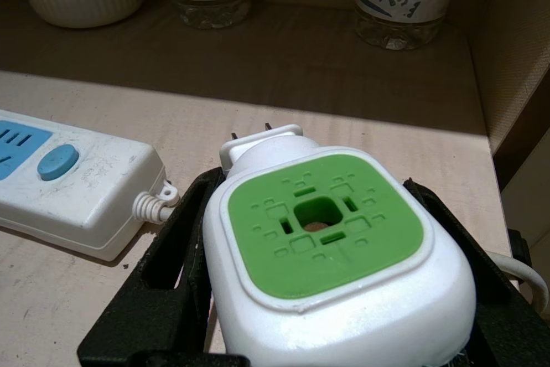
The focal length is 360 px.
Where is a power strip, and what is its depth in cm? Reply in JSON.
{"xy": [66, 183], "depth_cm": 15.3}
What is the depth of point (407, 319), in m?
0.062
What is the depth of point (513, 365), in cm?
6.4
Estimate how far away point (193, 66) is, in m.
0.263
